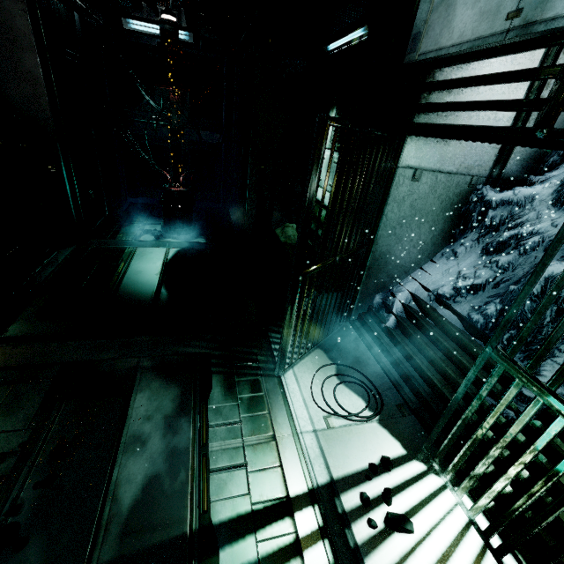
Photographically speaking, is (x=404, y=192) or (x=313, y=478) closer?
(x=313, y=478)

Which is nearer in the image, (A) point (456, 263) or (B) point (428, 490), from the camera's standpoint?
(B) point (428, 490)

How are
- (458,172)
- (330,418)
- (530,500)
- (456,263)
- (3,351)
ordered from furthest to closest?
(456,263)
(458,172)
(3,351)
(330,418)
(530,500)

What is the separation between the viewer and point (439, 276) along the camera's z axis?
4422 mm

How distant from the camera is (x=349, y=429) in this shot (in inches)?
126

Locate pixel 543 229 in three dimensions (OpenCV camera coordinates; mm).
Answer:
(3187, -640, 3439)

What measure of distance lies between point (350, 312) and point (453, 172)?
2.60 metres

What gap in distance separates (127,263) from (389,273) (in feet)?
16.7

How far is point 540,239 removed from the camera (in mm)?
3406

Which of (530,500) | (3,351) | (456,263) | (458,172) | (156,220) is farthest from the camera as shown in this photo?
(156,220)

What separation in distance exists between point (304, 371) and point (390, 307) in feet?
6.19

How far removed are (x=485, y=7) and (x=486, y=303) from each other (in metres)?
3.00

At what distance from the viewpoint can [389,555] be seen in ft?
7.44

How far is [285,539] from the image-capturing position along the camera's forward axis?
7.45 feet

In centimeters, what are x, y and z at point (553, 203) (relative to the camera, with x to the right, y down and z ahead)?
(333, -97, 345)

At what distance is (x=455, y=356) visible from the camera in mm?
3594

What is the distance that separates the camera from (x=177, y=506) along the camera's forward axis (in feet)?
7.74

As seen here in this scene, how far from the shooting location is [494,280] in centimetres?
370

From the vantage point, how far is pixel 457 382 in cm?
339

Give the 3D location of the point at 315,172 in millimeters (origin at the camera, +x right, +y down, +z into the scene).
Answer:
(299, -967, 2486)

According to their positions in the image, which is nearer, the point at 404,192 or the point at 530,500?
the point at 530,500

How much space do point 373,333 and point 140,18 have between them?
29.9 ft

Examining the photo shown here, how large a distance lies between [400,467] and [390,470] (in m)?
0.16
